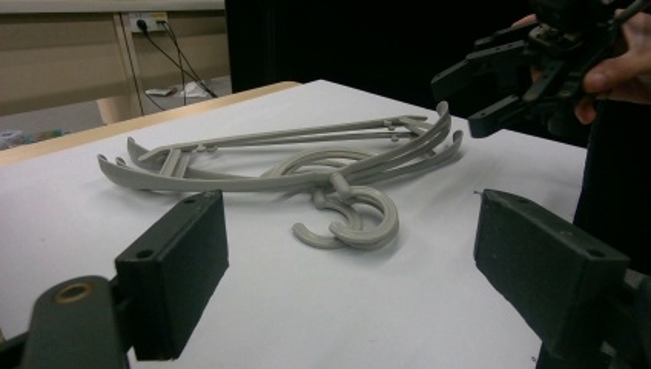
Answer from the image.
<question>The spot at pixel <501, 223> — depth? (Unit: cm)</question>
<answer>about 9.0 cm</answer>
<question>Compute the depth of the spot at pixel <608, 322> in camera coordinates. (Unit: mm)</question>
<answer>about 65 mm</answer>
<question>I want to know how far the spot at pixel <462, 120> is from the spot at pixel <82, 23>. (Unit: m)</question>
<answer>about 1.507 m</answer>
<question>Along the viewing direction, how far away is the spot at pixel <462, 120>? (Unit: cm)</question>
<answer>about 54.7 cm</answer>
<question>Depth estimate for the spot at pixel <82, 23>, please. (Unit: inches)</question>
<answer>about 51.4 in</answer>
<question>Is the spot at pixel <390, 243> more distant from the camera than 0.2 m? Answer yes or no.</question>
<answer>yes</answer>
